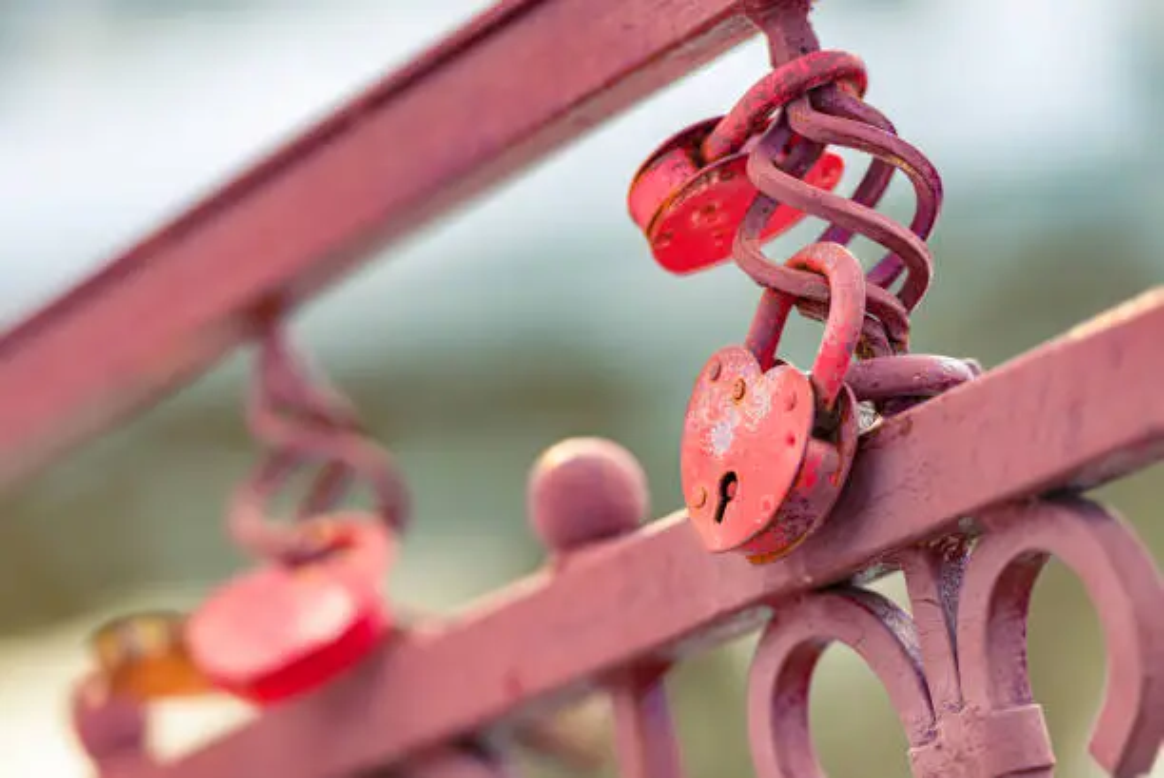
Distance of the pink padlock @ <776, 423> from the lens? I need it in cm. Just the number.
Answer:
62.3
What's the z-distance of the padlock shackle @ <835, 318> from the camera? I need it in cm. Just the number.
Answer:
61.7
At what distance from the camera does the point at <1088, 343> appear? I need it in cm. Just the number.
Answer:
60.1
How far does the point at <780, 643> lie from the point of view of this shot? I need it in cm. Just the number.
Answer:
68.5
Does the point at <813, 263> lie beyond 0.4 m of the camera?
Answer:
yes
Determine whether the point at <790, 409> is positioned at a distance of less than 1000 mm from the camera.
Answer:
yes
